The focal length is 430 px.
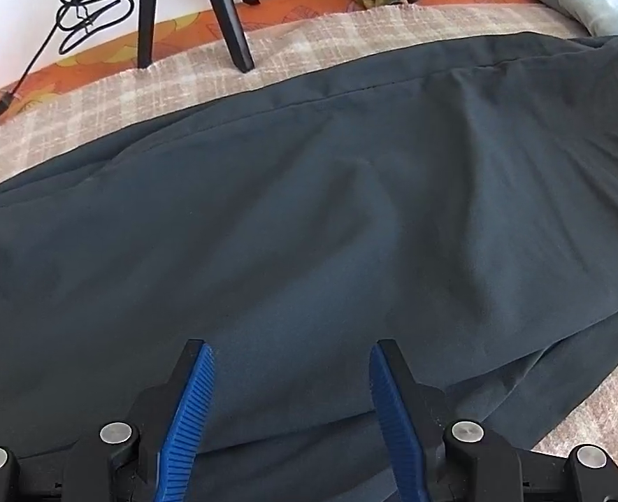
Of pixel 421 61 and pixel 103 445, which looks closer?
pixel 103 445

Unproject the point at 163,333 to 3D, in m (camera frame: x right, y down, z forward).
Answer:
(-0.066, 0.037, 0.184)

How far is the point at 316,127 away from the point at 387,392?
0.185m

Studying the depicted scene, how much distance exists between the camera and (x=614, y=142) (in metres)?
0.247

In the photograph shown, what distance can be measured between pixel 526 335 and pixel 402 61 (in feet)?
0.647

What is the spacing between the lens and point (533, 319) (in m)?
0.181

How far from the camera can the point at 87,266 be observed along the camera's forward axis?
201mm

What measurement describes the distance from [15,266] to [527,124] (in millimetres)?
329

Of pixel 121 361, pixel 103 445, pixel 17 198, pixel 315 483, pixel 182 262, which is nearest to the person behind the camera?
pixel 103 445

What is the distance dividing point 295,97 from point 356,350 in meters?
0.163

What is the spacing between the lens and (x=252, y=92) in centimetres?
26.2

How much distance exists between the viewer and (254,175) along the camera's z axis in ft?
0.754

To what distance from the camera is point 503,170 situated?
23.1 centimetres

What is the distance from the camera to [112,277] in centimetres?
19.8

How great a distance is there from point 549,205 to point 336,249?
0.128 meters

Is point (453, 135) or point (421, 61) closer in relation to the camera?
point (453, 135)

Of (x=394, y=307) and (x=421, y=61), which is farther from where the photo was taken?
(x=421, y=61)

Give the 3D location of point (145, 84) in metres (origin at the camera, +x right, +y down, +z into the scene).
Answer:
(-0.129, -0.131, 0.302)

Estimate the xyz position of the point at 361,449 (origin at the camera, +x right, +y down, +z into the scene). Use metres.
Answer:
(0.020, 0.076, 0.152)

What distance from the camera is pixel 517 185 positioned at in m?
0.225

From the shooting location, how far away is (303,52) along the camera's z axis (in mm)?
310

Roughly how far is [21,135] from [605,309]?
426 millimetres

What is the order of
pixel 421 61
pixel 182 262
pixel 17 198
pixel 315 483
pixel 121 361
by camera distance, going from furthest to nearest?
pixel 421 61 → pixel 17 198 → pixel 182 262 → pixel 121 361 → pixel 315 483
